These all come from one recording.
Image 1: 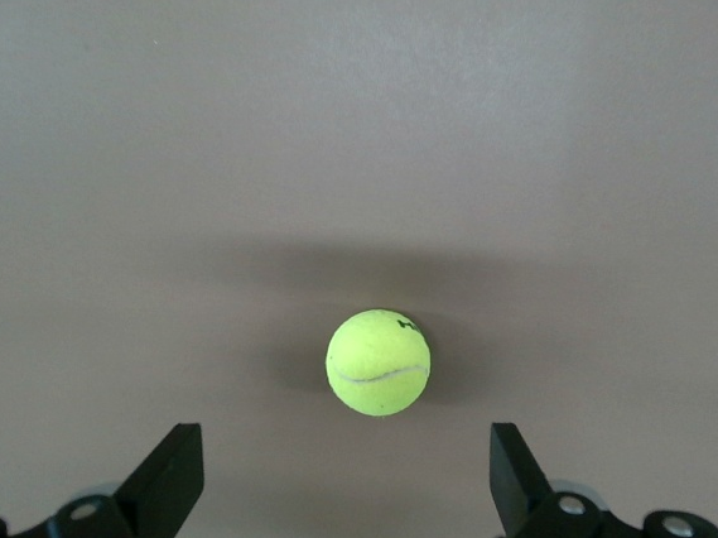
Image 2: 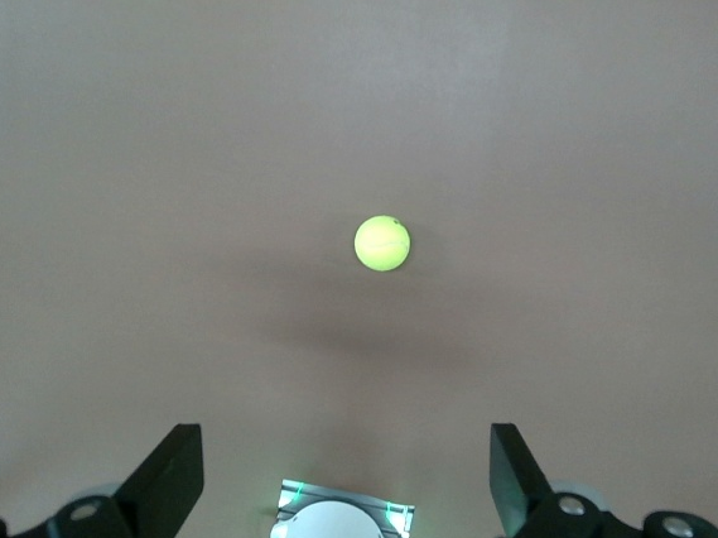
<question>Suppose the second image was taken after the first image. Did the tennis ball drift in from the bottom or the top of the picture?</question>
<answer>the bottom</answer>
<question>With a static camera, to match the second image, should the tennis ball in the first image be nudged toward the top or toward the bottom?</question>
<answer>toward the top</answer>
